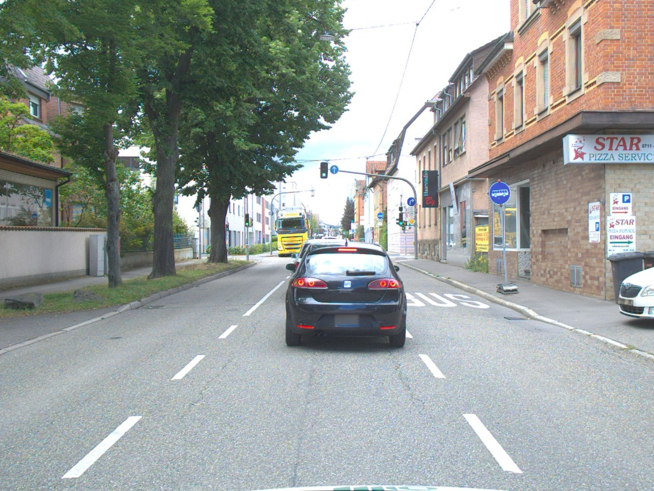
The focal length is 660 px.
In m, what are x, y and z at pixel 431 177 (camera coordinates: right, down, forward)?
(5.97, -3.68, 37.37)

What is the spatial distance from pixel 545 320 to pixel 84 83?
1299 centimetres

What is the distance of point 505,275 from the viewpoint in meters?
23.6

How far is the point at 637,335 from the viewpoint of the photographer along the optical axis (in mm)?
10196

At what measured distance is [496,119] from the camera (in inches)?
968

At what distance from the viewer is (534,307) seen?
14373 millimetres

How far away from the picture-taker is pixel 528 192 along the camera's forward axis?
860 inches

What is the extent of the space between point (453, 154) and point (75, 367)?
27201mm

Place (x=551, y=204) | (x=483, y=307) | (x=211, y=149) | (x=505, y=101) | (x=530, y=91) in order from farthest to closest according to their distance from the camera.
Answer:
(x=211, y=149)
(x=505, y=101)
(x=530, y=91)
(x=551, y=204)
(x=483, y=307)

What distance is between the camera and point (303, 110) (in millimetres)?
31298

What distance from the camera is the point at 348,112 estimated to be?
36757 mm

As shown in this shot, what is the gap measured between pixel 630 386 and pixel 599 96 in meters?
9.83

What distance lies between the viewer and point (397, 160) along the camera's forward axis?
6002 centimetres

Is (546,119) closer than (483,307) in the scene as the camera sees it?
No

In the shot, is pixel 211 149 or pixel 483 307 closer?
pixel 483 307

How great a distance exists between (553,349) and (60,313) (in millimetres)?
10385

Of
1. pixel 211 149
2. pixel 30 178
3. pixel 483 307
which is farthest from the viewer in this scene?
pixel 211 149

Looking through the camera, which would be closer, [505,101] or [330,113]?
[505,101]

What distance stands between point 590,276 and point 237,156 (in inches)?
906

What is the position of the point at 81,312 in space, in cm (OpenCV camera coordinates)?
(-543, 141, 1482)

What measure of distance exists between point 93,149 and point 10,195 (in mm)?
12189

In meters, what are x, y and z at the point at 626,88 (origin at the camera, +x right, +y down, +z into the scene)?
(6.83, -3.40, 14.79)

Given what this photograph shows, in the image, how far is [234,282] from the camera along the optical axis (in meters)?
25.7
